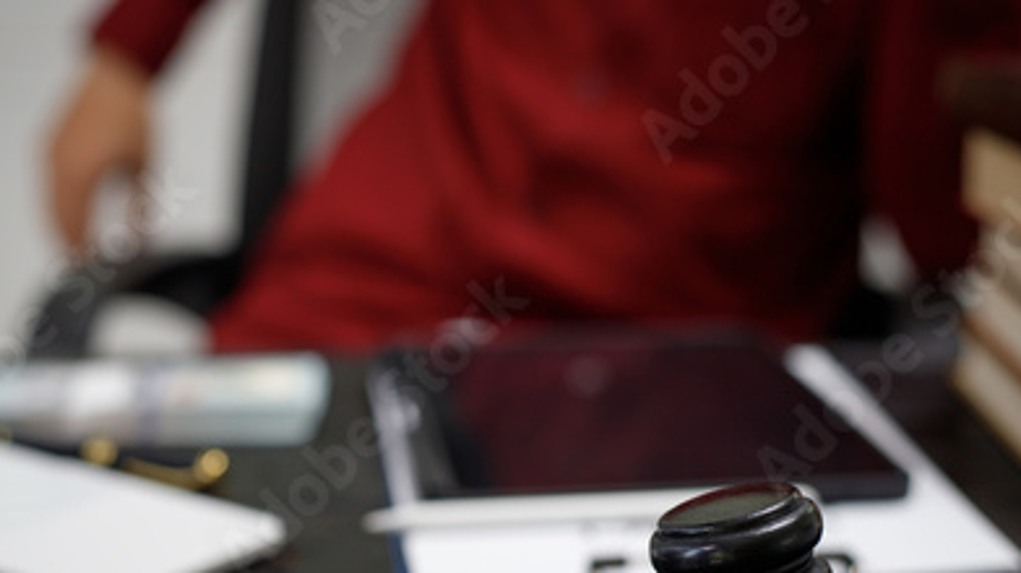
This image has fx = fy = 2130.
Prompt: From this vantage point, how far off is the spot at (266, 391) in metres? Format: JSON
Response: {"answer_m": 0.983}

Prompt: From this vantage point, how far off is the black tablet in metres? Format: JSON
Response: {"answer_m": 0.906}

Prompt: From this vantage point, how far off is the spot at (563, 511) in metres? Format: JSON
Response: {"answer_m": 0.793}

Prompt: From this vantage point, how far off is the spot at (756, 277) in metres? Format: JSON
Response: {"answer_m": 1.330}

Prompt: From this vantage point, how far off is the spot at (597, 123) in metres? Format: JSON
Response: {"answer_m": 1.286}

